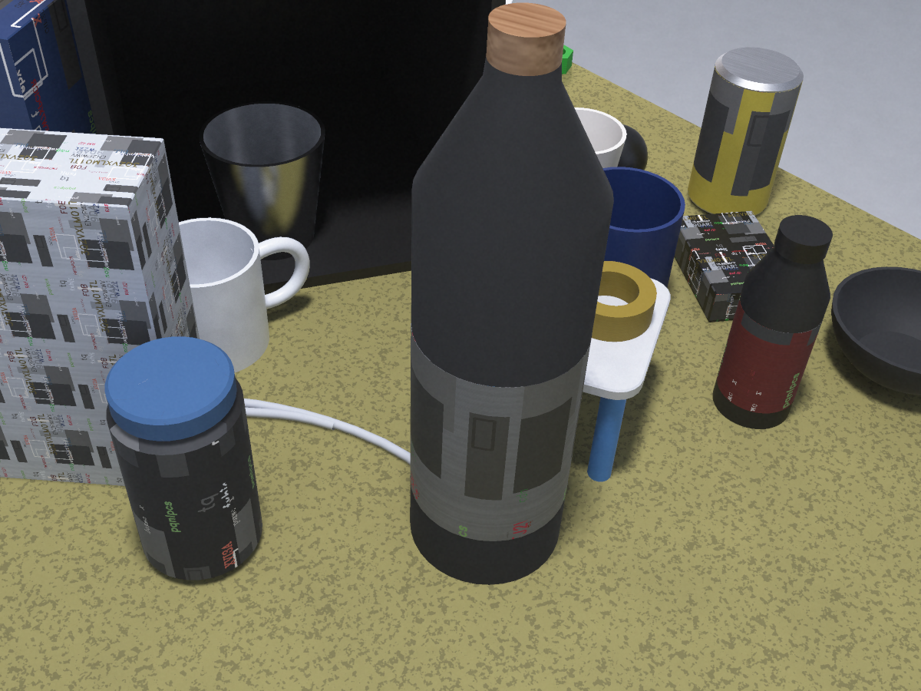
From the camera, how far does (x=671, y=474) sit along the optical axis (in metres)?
0.641

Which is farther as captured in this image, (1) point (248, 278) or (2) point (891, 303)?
(2) point (891, 303)

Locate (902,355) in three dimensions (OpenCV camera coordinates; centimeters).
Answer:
(30.9, 0.7, 72.4)

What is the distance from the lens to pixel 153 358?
0.516m

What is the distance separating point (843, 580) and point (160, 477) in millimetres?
379

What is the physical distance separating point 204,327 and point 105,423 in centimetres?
10.2

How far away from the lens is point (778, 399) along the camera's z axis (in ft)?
2.150

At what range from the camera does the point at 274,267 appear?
0.762 metres

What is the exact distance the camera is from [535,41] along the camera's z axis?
389 mm

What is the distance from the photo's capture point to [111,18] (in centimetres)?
88.4

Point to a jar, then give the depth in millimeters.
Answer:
(185, 456), 499 millimeters

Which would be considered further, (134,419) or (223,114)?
(223,114)

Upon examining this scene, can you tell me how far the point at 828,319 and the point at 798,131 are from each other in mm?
1718

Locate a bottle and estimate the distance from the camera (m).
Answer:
(775, 326), 0.615 m

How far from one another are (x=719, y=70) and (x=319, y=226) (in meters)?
0.326

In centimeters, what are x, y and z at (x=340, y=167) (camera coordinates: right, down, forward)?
(-10.0, -14.8, 86.3)

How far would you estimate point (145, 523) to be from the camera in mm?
541

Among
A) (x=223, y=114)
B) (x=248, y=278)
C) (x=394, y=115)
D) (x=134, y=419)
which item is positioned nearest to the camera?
(x=134, y=419)

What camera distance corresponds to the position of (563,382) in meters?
0.485
